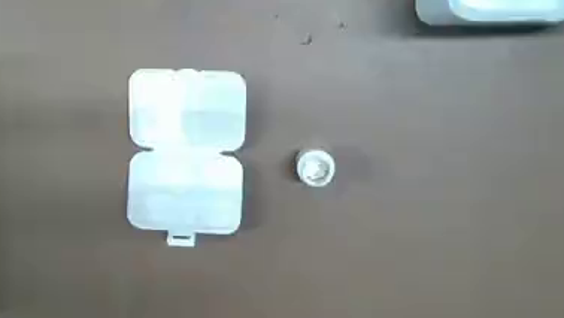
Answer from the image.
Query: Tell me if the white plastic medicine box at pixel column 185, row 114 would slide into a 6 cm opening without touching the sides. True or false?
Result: false
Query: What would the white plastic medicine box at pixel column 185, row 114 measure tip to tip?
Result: approximately 16.4 cm
